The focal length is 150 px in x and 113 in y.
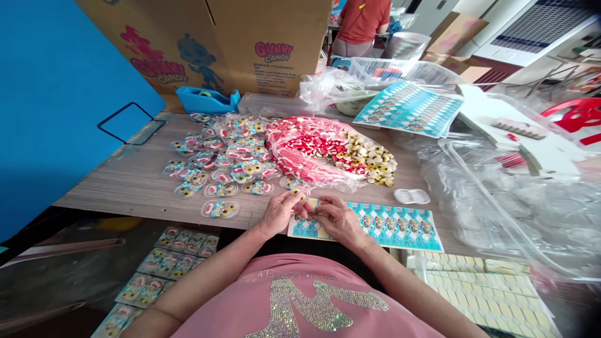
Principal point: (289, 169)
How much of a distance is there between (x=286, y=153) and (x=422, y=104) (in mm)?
481

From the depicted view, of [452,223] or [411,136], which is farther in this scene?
[411,136]

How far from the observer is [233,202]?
0.353 m

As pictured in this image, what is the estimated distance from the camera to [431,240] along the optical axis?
33.3 cm

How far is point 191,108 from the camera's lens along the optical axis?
1.746ft

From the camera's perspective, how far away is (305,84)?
1.407ft

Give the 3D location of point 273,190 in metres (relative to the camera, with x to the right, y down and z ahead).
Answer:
(-0.042, 0.070, 0.380)

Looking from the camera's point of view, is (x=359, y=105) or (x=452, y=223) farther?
(x=359, y=105)

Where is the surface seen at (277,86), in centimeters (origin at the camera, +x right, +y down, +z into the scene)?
(-4.5, -39.9, 53.6)

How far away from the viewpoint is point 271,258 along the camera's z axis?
0.906 feet

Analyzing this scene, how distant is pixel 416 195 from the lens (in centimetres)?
38.6

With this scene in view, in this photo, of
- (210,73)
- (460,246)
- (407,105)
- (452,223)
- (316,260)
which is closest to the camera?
(316,260)

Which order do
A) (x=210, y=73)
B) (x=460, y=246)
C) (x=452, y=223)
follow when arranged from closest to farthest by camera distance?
1. (x=460, y=246)
2. (x=452, y=223)
3. (x=210, y=73)

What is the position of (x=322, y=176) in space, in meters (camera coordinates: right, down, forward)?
(0.085, 0.023, 0.396)

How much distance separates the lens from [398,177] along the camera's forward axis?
0.451 metres

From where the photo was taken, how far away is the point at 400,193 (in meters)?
0.388

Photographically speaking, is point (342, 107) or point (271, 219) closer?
point (271, 219)

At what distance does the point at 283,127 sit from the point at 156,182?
382 mm

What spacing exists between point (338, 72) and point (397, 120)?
34.6 centimetres

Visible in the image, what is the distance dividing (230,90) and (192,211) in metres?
0.577

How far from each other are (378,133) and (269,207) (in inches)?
21.88

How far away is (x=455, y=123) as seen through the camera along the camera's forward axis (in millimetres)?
499

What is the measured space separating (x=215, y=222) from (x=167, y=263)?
0.376 meters
